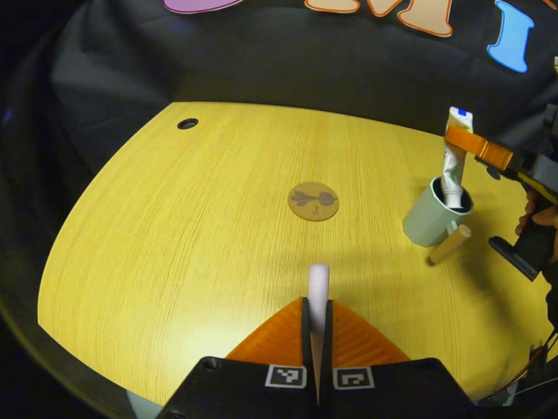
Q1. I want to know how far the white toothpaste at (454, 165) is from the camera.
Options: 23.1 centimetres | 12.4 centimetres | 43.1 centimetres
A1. 23.1 centimetres

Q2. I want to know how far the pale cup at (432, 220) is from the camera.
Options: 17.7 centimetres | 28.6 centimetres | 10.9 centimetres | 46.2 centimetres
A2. 28.6 centimetres

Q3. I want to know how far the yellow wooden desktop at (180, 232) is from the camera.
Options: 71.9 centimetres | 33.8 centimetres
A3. 33.8 centimetres

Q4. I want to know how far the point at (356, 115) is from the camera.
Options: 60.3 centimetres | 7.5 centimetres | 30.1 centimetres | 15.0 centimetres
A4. 60.3 centimetres

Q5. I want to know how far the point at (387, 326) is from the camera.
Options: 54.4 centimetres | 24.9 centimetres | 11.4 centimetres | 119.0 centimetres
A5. 24.9 centimetres

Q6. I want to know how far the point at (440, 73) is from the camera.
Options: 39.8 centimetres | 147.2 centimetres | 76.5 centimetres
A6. 39.8 centimetres

